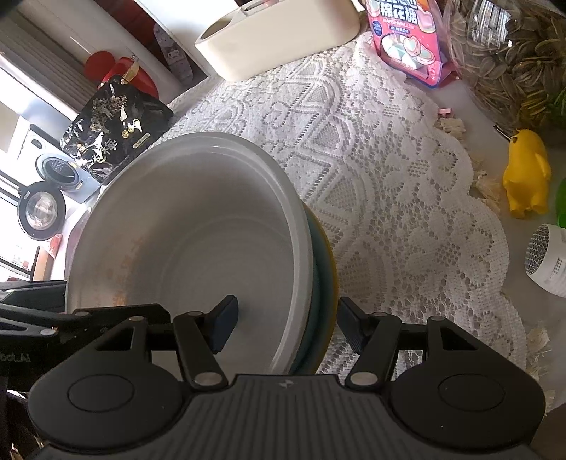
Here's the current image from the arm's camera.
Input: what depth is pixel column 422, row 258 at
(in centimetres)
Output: 16.2 centimetres
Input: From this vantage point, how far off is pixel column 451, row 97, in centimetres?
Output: 19.5 centimetres
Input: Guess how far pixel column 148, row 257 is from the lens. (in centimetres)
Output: 14.9 centimetres
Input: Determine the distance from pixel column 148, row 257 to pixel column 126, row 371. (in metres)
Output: 0.111 metres
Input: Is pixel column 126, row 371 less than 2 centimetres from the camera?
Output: no
